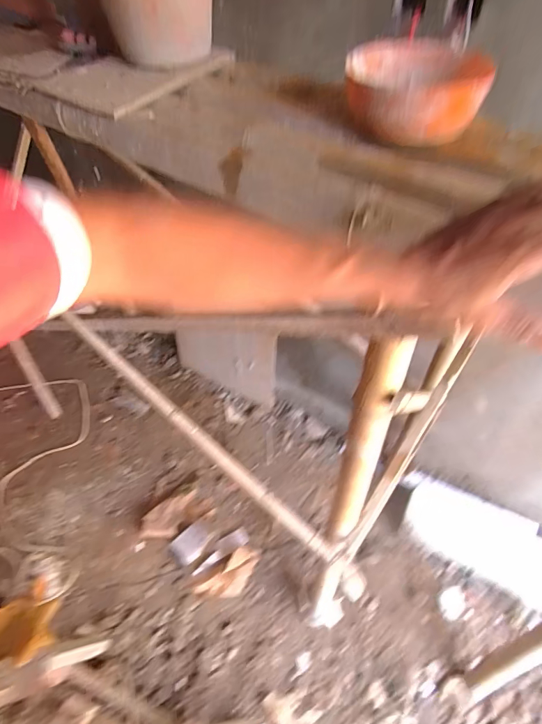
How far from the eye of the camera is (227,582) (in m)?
1.424

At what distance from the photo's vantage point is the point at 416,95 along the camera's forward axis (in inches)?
17.19

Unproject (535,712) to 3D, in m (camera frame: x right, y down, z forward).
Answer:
(0.791, 1.047, 1.160)

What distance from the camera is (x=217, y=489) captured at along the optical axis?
5.402 feet

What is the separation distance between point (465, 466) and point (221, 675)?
1076 millimetres

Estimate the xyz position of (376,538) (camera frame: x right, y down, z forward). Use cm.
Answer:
(41.0, 68.7, 150.8)

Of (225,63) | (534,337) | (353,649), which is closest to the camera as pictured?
(225,63)

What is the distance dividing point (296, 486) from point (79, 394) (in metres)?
1.183

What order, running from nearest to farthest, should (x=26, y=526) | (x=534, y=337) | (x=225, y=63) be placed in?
(x=225, y=63), (x=534, y=337), (x=26, y=526)

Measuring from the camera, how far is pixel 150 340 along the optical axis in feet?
6.924

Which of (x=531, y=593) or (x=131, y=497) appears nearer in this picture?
(x=531, y=593)

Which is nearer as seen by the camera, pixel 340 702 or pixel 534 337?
pixel 534 337

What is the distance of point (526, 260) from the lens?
0.284 m

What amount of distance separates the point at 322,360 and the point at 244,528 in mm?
767

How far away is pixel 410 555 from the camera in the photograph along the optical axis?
1.453m

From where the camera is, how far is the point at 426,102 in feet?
1.449

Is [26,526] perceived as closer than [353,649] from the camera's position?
No

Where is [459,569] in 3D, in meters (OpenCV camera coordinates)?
(0.681, 0.749, 1.401)

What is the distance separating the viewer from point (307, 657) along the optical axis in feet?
4.173

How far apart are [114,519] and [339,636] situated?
3.099ft

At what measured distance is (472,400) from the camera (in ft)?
4.007

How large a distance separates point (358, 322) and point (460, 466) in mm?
1171

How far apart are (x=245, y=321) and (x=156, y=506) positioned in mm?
1196
